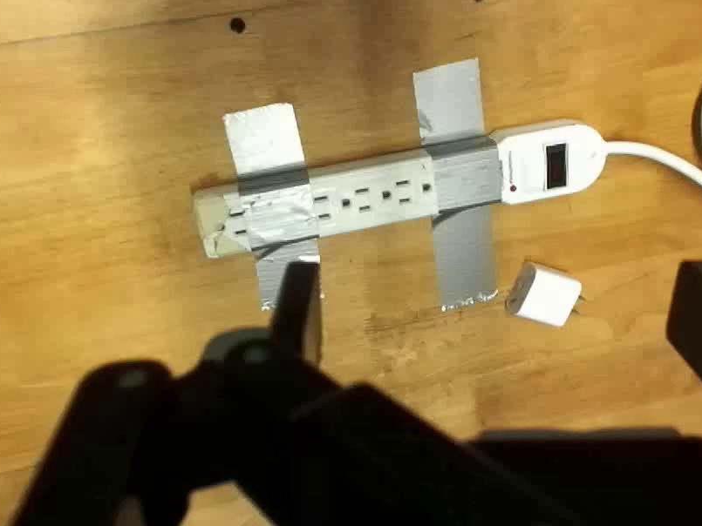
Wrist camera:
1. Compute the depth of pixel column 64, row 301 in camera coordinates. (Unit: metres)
0.472 metres
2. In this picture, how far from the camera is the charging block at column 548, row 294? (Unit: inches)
19.2 inches
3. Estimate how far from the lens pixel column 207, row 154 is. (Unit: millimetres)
444 millimetres
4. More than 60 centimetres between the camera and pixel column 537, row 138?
no
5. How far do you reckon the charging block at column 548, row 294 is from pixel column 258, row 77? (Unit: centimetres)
26.8 centimetres
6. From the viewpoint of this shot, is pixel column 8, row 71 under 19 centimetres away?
no
